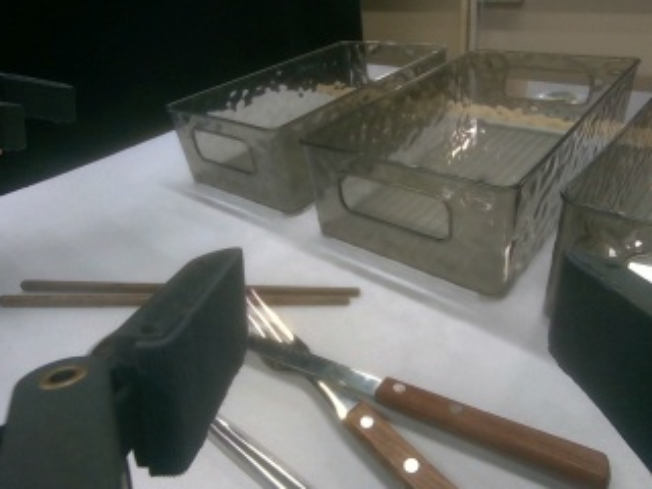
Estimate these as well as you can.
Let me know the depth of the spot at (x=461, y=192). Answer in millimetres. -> 231 millimetres
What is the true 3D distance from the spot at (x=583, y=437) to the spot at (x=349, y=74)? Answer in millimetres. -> 513 millimetres
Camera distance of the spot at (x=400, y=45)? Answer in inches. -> 20 inches
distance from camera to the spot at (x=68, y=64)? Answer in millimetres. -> 619 millimetres
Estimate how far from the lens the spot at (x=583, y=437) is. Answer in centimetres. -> 18 centimetres
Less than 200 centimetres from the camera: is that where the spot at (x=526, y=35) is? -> yes
